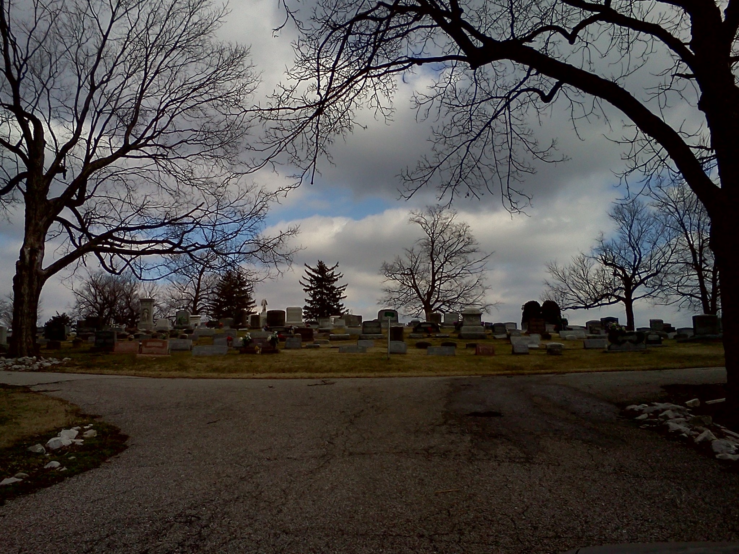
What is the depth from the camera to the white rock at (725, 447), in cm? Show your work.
Edge pixels: (711, 446), (736, 446)
Actual size across the view ≈ 27.4 cm
Size in pixels = 736 − 711 = 25 px
Focal length ≈ 550 px
Distance from the camera = focal length × actual size ÷ size in pixels = 550 × 27.4 ÷ 25 = 602.8 cm
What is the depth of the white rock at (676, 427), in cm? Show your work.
Edge pixels: (666, 424), (689, 430)
Actual size across the view ≈ 30.7 cm
Size in pixels = √((689 − 666)² + (430 − 424)²) = 24 px
Distance from the camera = focal length × actual size ÷ size in pixels = 550 × 30.7 ÷ 24 = 703.5 cm
